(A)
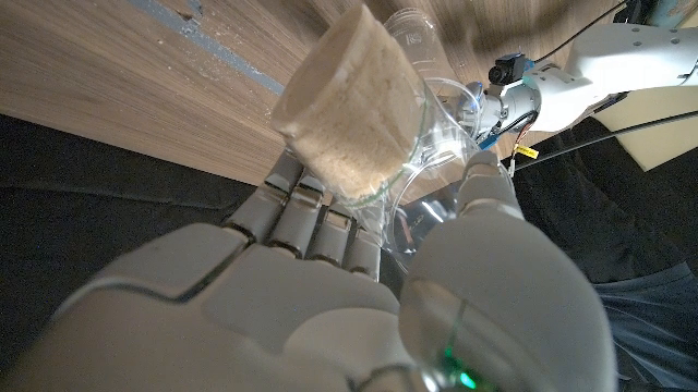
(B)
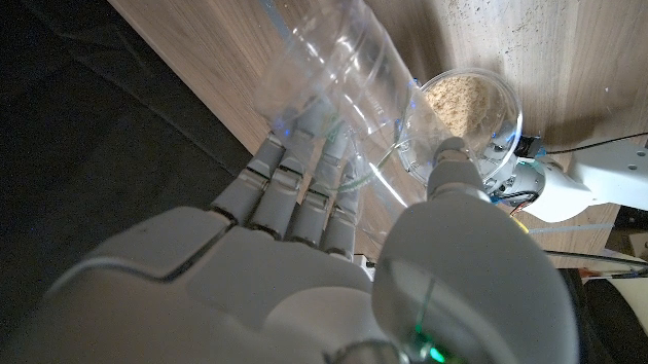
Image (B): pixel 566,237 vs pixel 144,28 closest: Pixel 144,28
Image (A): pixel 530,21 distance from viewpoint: 37.4 cm
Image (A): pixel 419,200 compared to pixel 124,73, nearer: Pixel 419,200
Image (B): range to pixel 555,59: 31.9 cm
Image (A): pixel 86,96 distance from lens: 32.7 cm
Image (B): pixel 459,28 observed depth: 32.1 cm
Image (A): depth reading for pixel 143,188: 42.7 cm
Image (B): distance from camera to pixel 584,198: 31.1 cm
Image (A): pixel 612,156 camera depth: 104.3 cm
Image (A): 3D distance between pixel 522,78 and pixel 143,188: 61.1 cm
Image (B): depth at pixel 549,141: 40.2 cm
